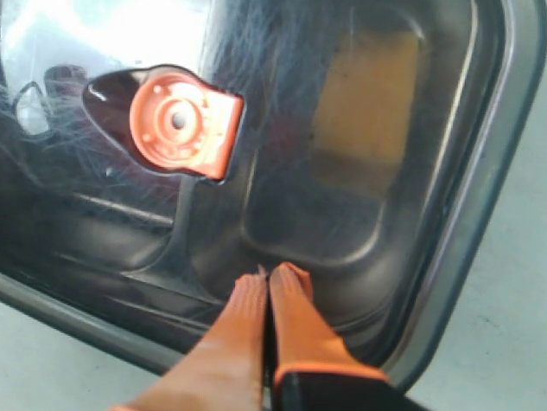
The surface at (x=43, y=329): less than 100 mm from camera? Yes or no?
no
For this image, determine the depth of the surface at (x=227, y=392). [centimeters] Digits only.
6.4
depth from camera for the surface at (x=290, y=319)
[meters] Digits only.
0.089
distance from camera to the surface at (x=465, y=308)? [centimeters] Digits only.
18.6
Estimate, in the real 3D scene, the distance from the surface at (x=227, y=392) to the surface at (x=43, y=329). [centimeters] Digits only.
20.9
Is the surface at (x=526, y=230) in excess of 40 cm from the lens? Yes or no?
no
